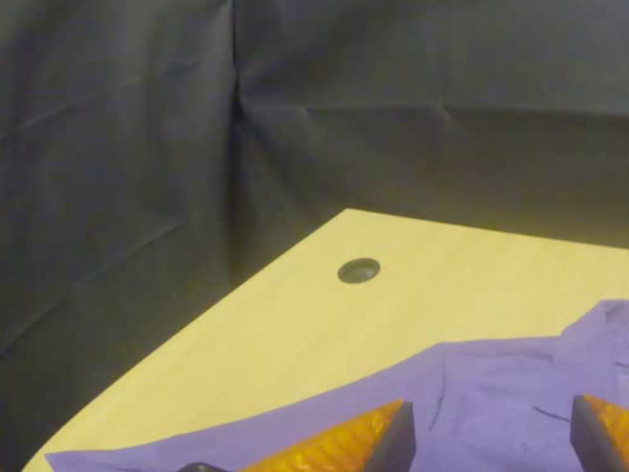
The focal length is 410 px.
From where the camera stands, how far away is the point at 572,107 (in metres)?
0.357

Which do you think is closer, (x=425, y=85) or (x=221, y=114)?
(x=425, y=85)

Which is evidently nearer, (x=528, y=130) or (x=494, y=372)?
(x=494, y=372)

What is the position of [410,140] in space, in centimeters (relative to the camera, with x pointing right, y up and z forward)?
(13.7, 15.9, 56.5)

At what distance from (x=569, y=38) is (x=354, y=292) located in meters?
0.408

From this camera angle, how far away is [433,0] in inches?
17.01

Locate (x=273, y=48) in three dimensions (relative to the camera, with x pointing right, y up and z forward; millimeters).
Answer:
(-116, 403, 720)

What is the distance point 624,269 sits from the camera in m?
0.345

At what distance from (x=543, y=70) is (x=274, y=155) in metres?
0.597

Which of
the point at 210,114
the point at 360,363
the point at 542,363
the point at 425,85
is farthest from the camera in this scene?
the point at 210,114

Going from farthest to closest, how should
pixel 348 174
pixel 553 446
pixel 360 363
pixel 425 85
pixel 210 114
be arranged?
1. pixel 210 114
2. pixel 348 174
3. pixel 425 85
4. pixel 360 363
5. pixel 553 446

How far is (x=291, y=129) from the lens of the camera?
2.528ft

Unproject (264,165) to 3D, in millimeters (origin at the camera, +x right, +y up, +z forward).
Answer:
(-121, 173, 903)

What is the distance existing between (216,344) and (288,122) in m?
0.512

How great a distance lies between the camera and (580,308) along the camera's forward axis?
1.048 ft

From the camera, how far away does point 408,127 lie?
1.826 ft

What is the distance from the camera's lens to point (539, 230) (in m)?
0.469

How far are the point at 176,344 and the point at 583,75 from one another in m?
0.578

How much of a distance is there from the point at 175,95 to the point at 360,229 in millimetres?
539

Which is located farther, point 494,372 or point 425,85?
point 425,85

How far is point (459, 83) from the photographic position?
459 millimetres

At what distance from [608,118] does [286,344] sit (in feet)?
1.446

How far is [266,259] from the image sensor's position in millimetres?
997
